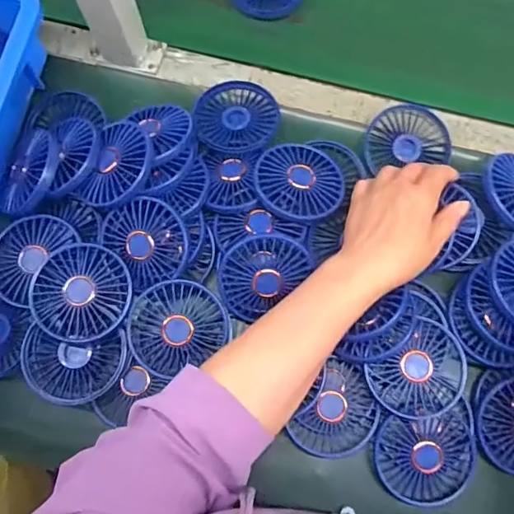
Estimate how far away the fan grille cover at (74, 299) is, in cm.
45.2
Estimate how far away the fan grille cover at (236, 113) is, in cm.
52.9
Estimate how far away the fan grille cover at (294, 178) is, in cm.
49.0
